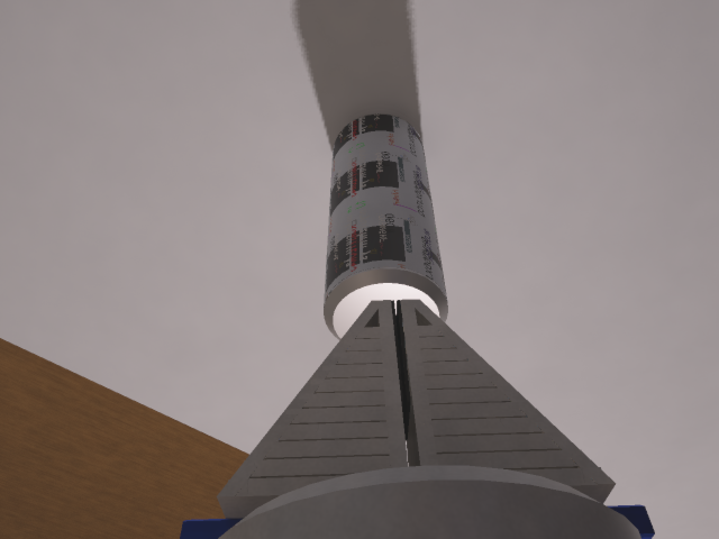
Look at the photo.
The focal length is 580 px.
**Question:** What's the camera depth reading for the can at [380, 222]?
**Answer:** 0.251 m

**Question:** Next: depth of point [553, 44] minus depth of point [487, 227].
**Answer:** -0.083 m

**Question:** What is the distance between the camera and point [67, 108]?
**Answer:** 0.324 m

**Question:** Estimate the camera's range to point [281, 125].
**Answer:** 0.332 m

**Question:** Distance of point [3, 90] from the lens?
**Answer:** 0.317 m

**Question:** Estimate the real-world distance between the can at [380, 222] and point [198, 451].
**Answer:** 2.240 m

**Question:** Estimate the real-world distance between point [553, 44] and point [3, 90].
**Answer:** 0.294 m

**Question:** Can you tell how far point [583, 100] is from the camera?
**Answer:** 0.322 m

